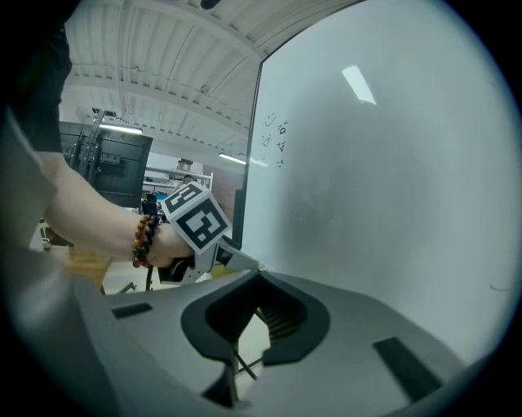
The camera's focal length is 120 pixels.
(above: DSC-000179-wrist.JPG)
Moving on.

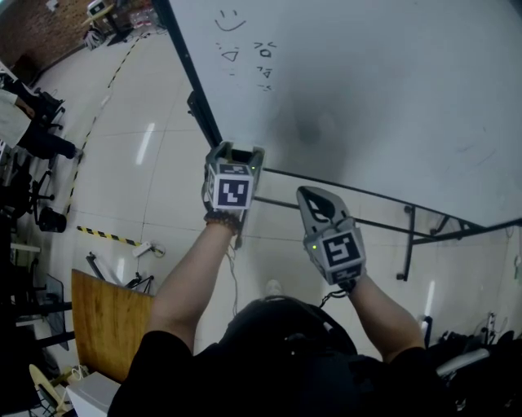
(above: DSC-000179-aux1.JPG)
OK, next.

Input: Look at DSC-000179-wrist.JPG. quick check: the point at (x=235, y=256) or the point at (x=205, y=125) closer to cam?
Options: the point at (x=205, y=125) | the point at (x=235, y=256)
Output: the point at (x=235, y=256)
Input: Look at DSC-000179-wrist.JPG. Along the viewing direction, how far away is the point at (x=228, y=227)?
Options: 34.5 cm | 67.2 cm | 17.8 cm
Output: 17.8 cm
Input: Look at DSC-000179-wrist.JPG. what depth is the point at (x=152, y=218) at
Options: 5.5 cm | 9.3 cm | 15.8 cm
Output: 15.8 cm
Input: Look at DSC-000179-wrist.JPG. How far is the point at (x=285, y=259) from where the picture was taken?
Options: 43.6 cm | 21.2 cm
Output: 21.2 cm
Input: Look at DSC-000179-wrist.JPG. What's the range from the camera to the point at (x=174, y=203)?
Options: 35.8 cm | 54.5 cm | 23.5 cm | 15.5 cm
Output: 15.5 cm
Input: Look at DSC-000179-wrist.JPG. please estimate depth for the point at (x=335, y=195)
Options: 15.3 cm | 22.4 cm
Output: 15.3 cm
